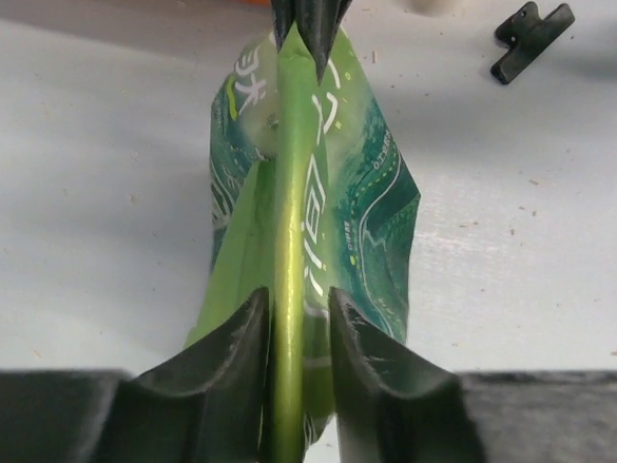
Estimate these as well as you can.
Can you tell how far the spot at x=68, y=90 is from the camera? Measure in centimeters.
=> around 36.7 centimeters
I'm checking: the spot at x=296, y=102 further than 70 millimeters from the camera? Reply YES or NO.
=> YES
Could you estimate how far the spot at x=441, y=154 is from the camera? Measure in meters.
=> around 0.364 meters
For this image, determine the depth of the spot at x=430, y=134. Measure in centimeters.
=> around 36.8 centimeters
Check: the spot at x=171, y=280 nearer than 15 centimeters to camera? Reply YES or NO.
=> NO
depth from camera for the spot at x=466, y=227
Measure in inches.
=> around 13.8 inches
